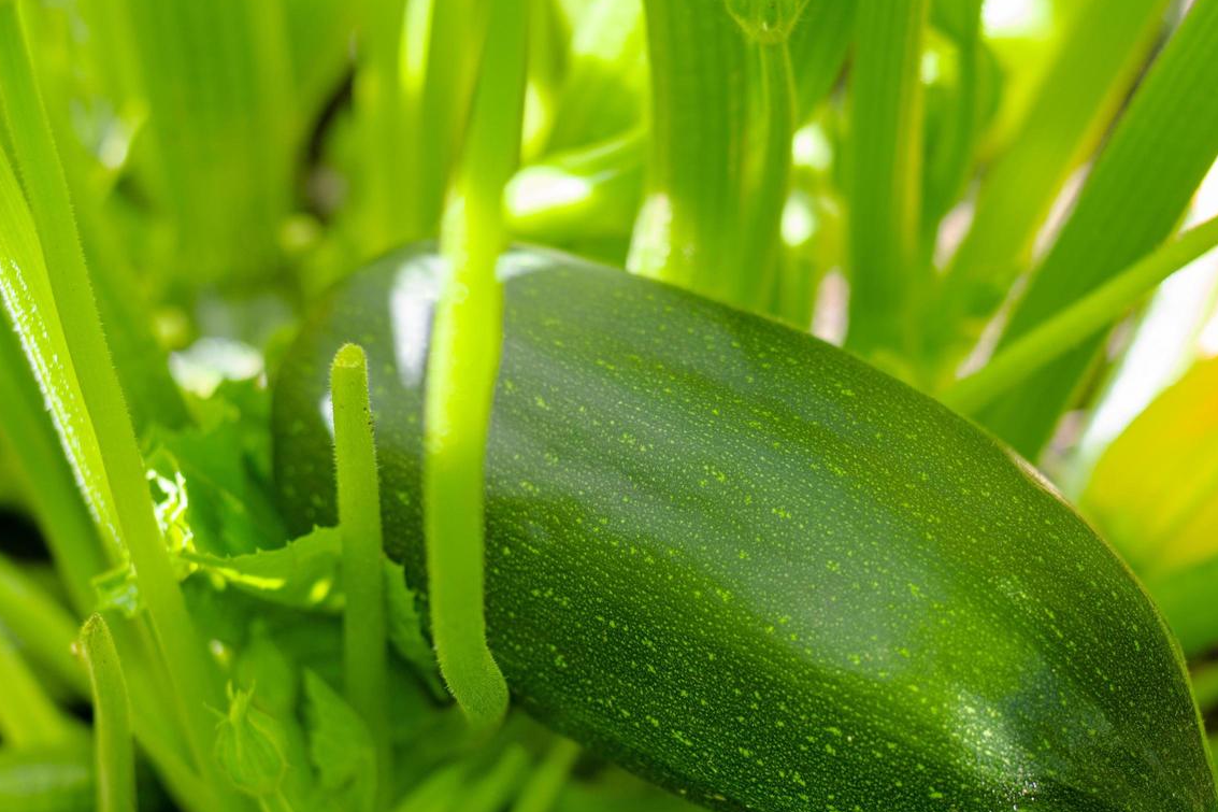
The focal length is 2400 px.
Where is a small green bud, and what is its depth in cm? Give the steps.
Position in the image: (251, 746)
Edge pixels: (231, 686), (264, 794)
Apparent span = sqrt((264 - 231)^2 + (794 - 686)^2) = 113 px
Actual span ≈ 2.3 cm
Distance from the camera = focal length * actual span / apparent span = 2400 * 2.3 / 113 = 48.8 cm
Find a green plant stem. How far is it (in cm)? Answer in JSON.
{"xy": [360, 607], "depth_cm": 51.6}
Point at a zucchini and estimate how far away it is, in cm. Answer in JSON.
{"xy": [782, 584], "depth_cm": 49.0}
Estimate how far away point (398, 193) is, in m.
0.699
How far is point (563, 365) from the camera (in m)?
0.521
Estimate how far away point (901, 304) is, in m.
0.609
